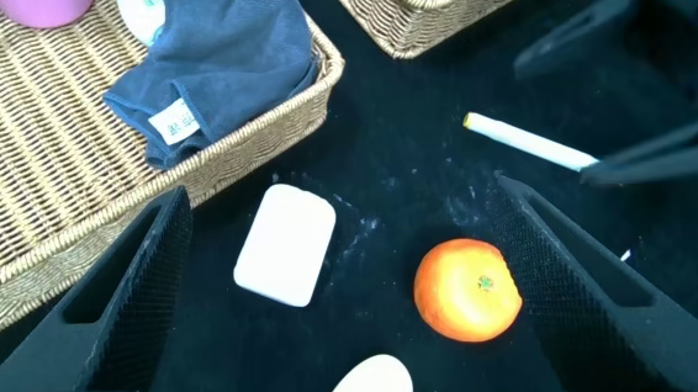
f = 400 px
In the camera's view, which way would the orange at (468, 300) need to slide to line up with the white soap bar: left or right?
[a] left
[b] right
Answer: a
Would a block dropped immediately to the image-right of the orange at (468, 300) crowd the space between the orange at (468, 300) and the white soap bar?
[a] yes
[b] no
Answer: b
